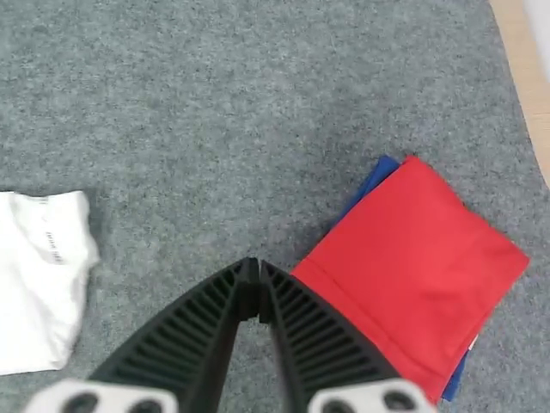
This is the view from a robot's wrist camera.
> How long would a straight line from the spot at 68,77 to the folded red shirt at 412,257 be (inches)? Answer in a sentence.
The Euclidean distance from the spot at 68,77 to the folded red shirt at 412,257 measures 13.1 inches.
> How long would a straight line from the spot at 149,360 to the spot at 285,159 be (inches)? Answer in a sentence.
The Euclidean distance from the spot at 149,360 to the spot at 285,159 measures 11.3 inches.
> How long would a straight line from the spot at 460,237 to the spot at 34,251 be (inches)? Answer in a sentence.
The Euclidean distance from the spot at 460,237 to the spot at 34,251 measures 13.4 inches.
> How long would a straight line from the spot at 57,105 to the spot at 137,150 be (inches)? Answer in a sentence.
The Euclidean distance from the spot at 57,105 to the spot at 137,150 measures 3.0 inches.
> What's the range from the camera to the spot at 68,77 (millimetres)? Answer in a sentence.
In camera coordinates, the spot at 68,77 has a depth of 336 millimetres.
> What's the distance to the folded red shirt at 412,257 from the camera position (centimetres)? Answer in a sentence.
The range from the camera to the folded red shirt at 412,257 is 32.2 centimetres.
